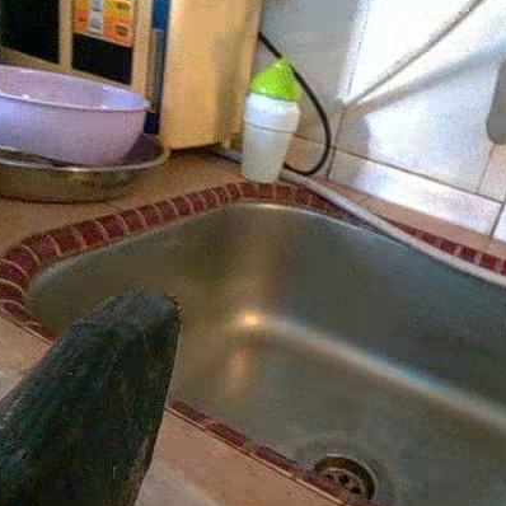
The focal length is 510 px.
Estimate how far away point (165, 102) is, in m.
0.451
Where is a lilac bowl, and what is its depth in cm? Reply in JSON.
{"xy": [61, 117], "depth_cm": 33.8}
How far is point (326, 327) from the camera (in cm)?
52.1
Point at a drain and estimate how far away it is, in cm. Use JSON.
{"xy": [341, 469], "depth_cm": 41.7}
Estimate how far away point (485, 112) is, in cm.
49.8
